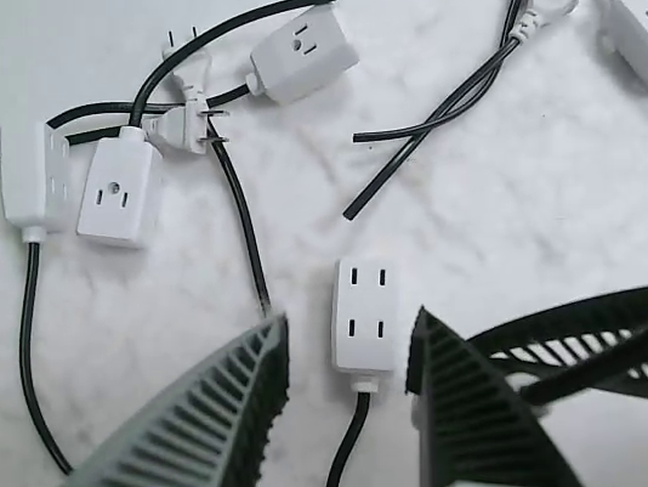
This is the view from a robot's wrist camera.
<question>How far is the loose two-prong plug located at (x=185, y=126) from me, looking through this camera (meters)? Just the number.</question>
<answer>0.260</answer>
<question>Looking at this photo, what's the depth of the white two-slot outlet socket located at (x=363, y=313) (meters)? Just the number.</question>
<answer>0.230</answer>
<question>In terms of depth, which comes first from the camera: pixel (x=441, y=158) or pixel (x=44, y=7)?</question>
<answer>pixel (x=441, y=158)</answer>
